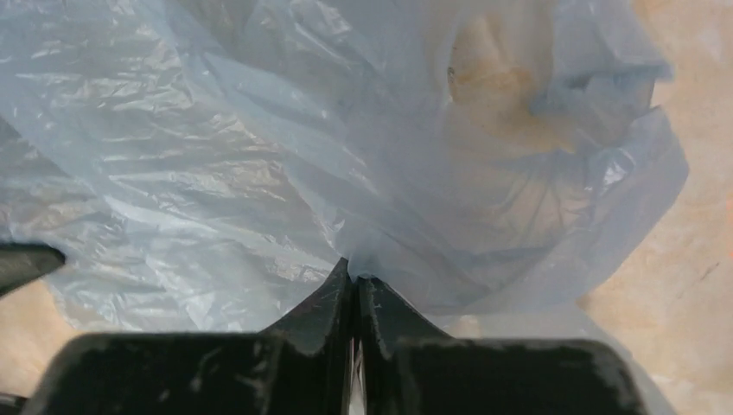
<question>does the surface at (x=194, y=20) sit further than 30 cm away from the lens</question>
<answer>No.</answer>
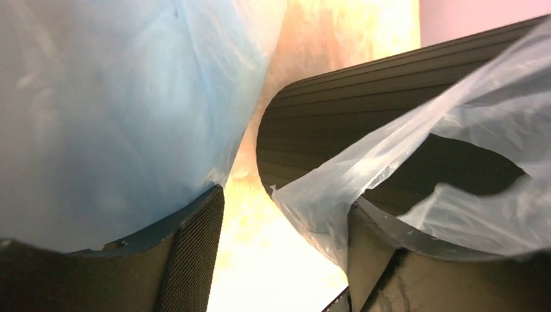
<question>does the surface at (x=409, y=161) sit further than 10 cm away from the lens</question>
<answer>Yes.</answer>
